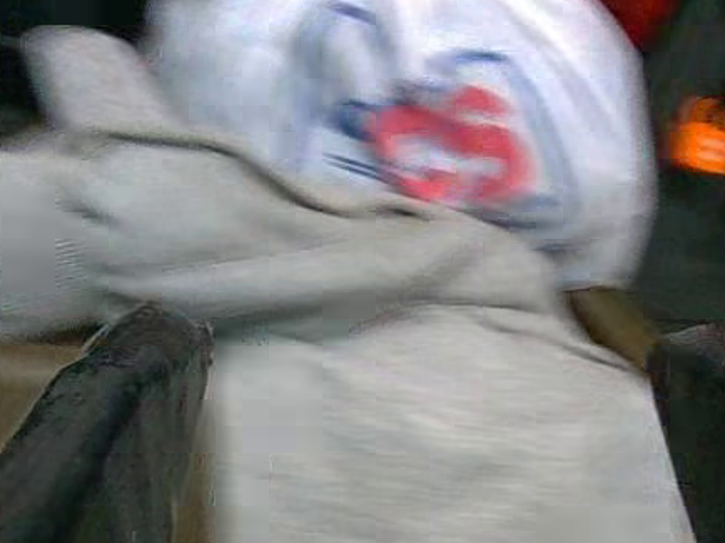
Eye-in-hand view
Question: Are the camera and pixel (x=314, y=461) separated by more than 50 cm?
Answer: no

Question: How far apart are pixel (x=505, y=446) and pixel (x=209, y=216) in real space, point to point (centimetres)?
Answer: 14.5 cm

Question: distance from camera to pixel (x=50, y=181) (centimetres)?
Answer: 24.6 cm

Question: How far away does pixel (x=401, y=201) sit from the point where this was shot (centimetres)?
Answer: 32.5 cm

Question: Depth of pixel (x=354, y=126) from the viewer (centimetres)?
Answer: 35.3 cm

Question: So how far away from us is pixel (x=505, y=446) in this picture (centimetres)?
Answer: 26.4 cm

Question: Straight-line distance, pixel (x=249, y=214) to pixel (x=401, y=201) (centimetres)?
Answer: 8.2 cm

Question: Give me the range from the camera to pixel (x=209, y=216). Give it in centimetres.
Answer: 26.5 cm

